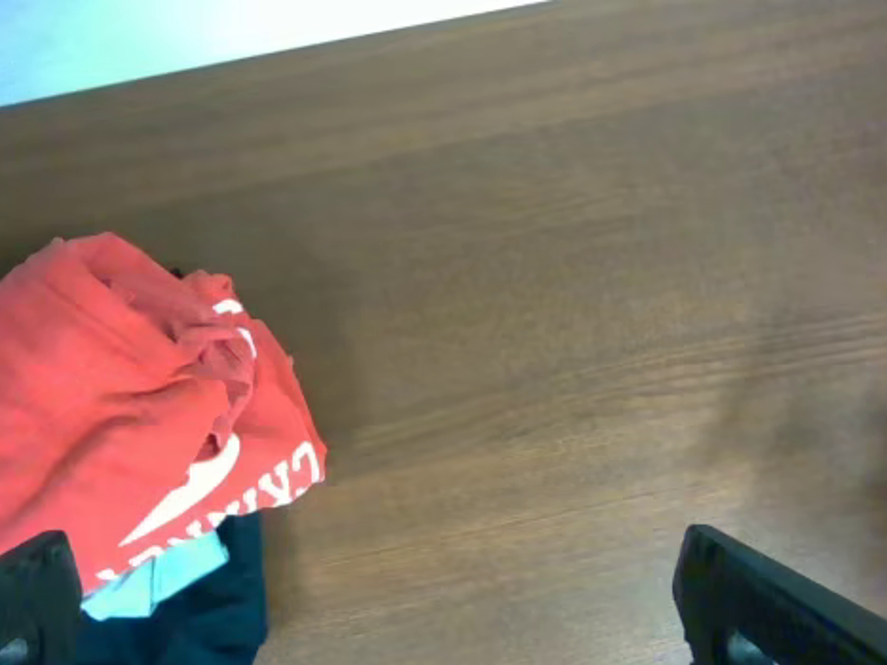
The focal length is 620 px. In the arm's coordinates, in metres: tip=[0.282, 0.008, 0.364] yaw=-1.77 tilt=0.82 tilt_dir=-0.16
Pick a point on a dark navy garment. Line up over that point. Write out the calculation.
Dark navy garment: at (206, 618)
Spot straight below the gripper: (403, 572)
Offset right in the picture ≈ -0.126 m
Offset up in the picture ≈ -0.029 m
Picture right, in the arm's axes = (cos(yaw), sin(yaw)) = (cos(-1.77), sin(-1.77)) = (-0.198, -0.980)
Picture up, in the arm's axes = (-sin(yaw), cos(yaw)) = (0.980, -0.198)
Move = offset right × picture right + offset up × picture up = -0.126 × (-0.198, -0.980) + (-0.029) × (0.980, -0.198) = (-0.003, 0.129) m
New position = tip + move = (0.282, 0.008) + (-0.003, 0.129) = (0.279, 0.137) m
Length of the move = √((-0.003)² + 0.129²) = 0.129 m
Lined up before the move (within 0.02 m)? 0.129 ≥ 0.02, so no
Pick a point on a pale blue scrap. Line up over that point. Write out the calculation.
Pale blue scrap: at (154, 578)
Spot straight below the gripper: (403, 572)
Offset right in the picture ≈ -0.164 m
Offset up in the picture ≈ -0.006 m
Picture right, in the arm's axes = (cos(yaw), sin(yaw)) = (cos(-1.77), sin(-1.77)) = (-0.198, -0.980)
Picture up, in the arm's axes = (-sin(yaw), cos(yaw)) = (0.980, -0.198)
Move = offset right × picture right + offset up × picture up = -0.164 × (-0.198, -0.980) + (-0.006) × (0.980, -0.198) = (0.027, 0.162) m
New position = tip + move = (0.282, 0.008) + (0.027, 0.162) = (0.309, 0.170) m
Length of the move = √(0.027² + 0.162²) = 0.164 m
Lined up before the move (within 0.02 m)? 0.164 ≥ 0.02, so no
